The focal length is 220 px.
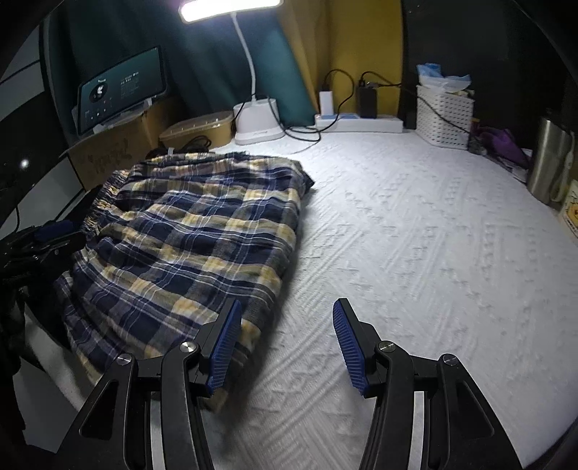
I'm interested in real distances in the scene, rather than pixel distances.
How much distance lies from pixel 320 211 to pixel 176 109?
496 mm

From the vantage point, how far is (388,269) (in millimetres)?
166

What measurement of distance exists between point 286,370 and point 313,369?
0.017 metres

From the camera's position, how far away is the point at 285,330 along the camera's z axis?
0.144m

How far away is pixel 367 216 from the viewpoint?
0.695ft

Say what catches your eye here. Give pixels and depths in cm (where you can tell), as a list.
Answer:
- power strip [361,124]: 38.3 cm
- white desk lamp [258,119]: 40.3 cm
- steel flask [549,163]
- white textured bedcover [415,235]: 18.6 cm
- yellow wall [361,43]
- plaid pants [188,231]: 18.2 cm

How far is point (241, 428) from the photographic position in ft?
0.327

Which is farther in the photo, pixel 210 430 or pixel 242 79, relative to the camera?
pixel 242 79

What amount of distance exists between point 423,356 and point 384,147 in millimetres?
336

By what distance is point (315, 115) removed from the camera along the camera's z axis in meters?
0.422

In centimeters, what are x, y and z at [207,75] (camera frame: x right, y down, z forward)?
(-17.4, -37.5, 35.7)

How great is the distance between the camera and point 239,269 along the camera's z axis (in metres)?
0.157

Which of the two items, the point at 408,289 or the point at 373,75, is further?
the point at 373,75

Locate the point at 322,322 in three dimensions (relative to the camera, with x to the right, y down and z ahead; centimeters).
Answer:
(2.4, 5.1, 14.4)

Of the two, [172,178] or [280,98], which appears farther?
[280,98]

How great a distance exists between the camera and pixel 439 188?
0.233 meters

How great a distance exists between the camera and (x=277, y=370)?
125 millimetres

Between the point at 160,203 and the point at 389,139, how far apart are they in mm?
396
